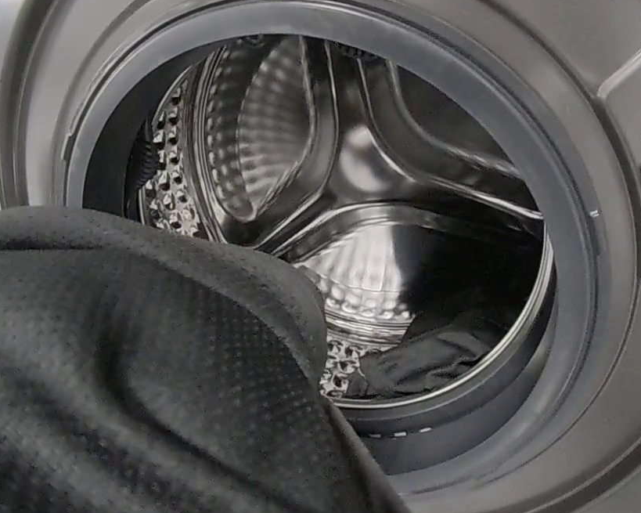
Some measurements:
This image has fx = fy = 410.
Question: Could you estimate how far the point at (27,9) is from the camera?
[A] 0.737 m
[B] 0.084 m
[C] 0.173 m
[D] 0.357 m
Answer: C

Question: How far do you reckon the point at (282,1) is from the point at (415,241)?
[A] 0.052 m
[B] 0.195 m
[C] 0.101 m
[D] 0.379 m
Answer: D

Question: How far are the point at (556,375) and the point at (518,235) from each other?
[A] 0.292 m
[B] 0.167 m
Answer: A

